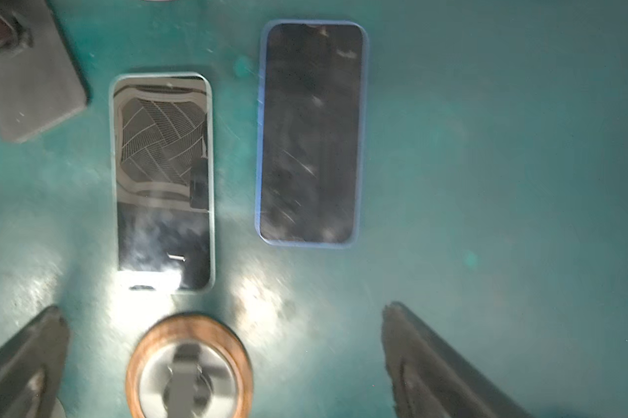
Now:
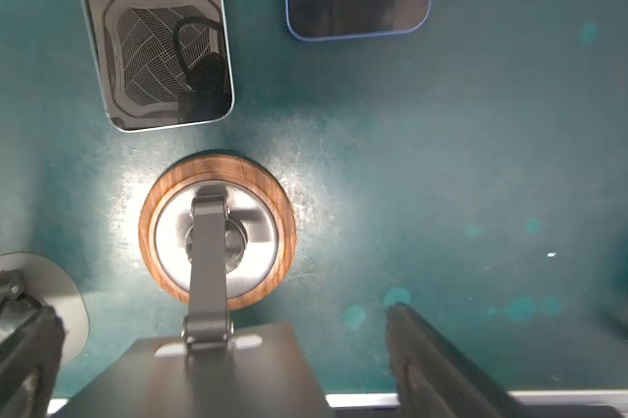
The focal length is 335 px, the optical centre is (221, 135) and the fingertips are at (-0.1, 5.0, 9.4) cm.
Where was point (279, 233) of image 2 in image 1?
[239, 390]
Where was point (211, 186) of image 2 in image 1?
[189, 344]
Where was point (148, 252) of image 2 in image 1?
[131, 392]
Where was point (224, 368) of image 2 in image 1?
out of view
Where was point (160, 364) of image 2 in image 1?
out of view
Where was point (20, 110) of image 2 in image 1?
[50, 261]
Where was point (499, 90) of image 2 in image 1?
[410, 294]
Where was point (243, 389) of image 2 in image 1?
out of view
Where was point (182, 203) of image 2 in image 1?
[164, 355]
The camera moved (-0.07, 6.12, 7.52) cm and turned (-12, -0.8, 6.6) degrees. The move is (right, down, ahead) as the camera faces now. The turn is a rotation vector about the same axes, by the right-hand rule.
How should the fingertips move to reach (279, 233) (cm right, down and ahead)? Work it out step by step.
In image 1: (239, 390)
Lens distortion: small, but non-square pixels can throw off triangulation
Depth by eye ≈ 18.7 cm
Right of the camera ≈ 3.2 cm
Down from the camera ≈ 5.1 cm
From the fingertips = (right, down, depth) − fingertips = (3.2, 5.1, 18.7) − (-0.1, 5.0, 9.4) = (3.3, 0.1, 9.3) cm
Between the fingers? no
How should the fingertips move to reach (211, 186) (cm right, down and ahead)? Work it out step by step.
In image 1: (189, 344)
Lens distortion: small, but non-square pixels can throw off triangulation
Depth by eye ≈ 18.1 cm
Right of the camera ≈ -0.5 cm
Down from the camera ≈ 2.6 cm
From the fingertips = (right, down, depth) − fingertips = (-0.5, 2.6, 18.1) − (-0.1, 5.0, 9.4) = (-0.4, -2.4, 8.7) cm
Between the fingers? no
